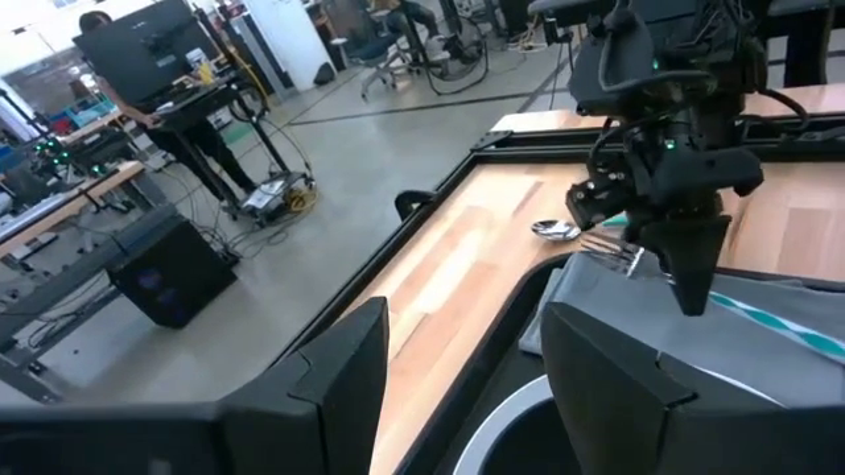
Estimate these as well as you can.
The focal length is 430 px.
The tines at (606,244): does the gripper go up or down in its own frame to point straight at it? down
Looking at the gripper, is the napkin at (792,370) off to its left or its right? right
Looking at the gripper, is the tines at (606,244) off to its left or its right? right
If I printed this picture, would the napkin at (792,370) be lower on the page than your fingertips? yes
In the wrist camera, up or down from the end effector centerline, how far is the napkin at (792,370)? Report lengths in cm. down 14
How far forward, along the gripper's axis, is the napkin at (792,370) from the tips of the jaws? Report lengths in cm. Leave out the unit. 16
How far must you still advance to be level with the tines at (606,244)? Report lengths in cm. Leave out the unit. 35
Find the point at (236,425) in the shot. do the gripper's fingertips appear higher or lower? higher
